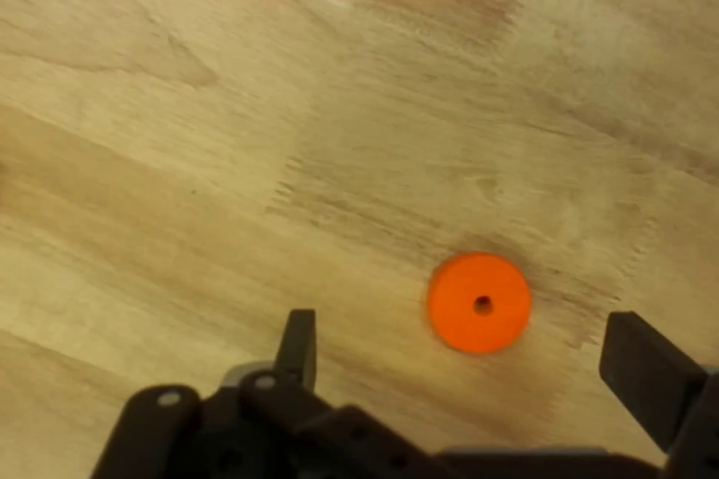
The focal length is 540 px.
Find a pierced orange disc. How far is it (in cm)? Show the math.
Pixel: (469, 296)
Edge pixels: (425, 297), (530, 307)
Apparent size = √((530 - 425)² + (307 - 297)²) = 105 px
Physical size ≈ 3.8 cm
Distance from the camera = focal length × physical size / apparent size = 540 × 3.8 / 105 = 19.5 cm
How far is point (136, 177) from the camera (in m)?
0.190
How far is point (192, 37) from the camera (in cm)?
18.4
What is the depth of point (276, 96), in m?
0.188
